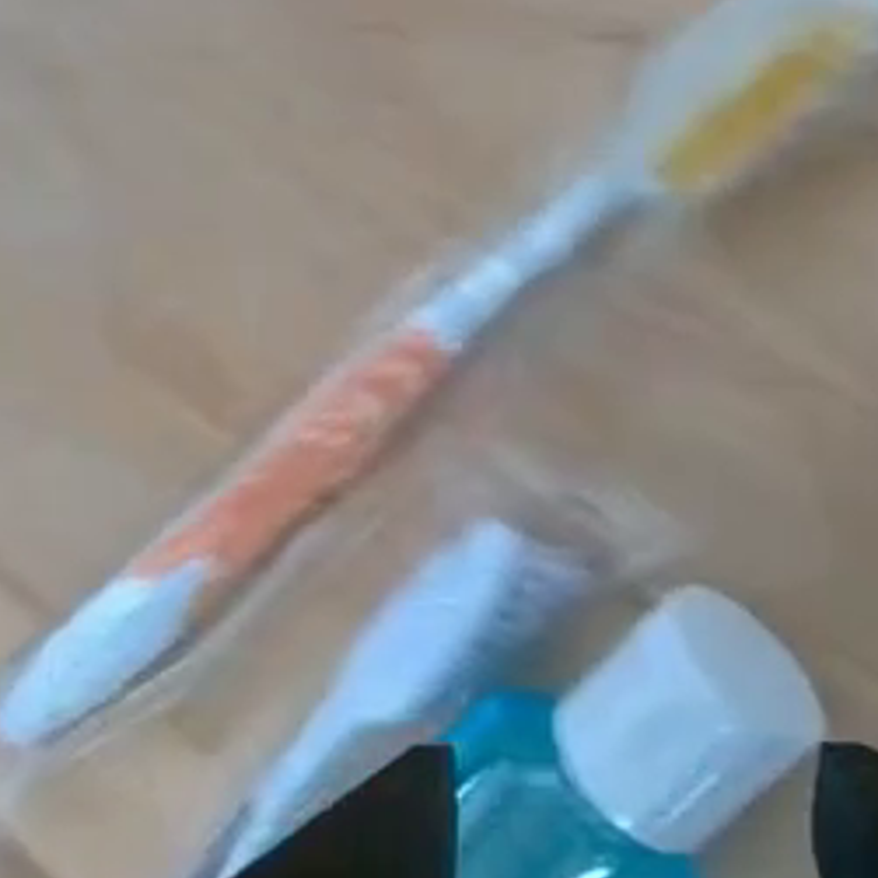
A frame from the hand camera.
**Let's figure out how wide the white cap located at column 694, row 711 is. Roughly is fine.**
3 cm

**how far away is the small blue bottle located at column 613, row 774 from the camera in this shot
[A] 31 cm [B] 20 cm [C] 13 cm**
[C] 13 cm

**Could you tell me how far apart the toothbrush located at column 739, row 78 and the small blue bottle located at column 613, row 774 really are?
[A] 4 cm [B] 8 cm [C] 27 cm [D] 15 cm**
[B] 8 cm

